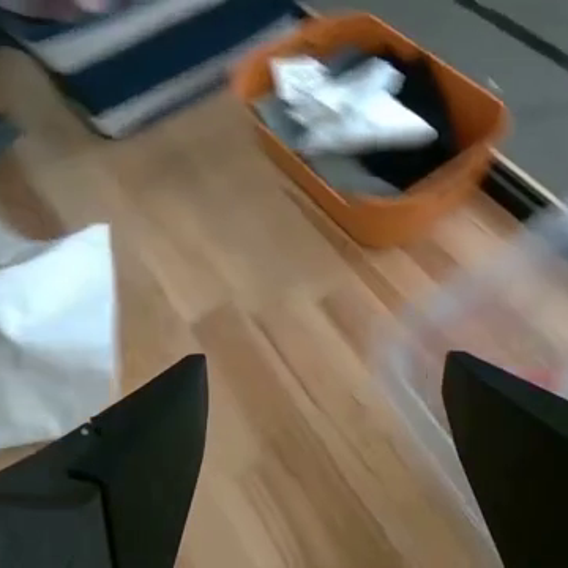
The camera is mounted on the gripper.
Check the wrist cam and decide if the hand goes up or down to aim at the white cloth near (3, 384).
Down.

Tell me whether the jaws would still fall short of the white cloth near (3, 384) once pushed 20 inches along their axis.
No.

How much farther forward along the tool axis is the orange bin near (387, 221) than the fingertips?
10.7 inches.

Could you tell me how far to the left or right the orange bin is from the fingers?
Right 2.5 inches.

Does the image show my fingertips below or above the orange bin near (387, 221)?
Below.

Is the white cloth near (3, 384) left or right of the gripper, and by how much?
Left 8.5 inches.

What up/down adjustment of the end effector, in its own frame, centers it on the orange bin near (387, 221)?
Down 1.3 inches.

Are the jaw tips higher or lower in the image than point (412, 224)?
Lower.

